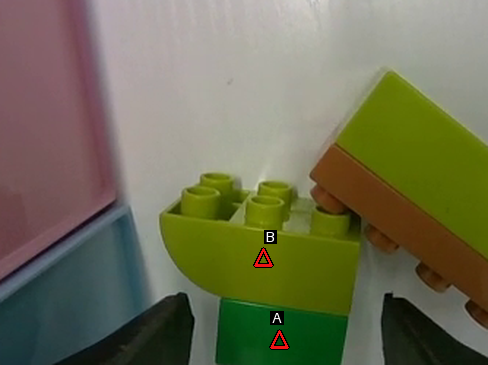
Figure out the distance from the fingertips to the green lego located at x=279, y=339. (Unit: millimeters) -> 10
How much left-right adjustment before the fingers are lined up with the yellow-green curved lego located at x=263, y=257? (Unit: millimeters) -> left by 4
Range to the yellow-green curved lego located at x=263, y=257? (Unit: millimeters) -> 134
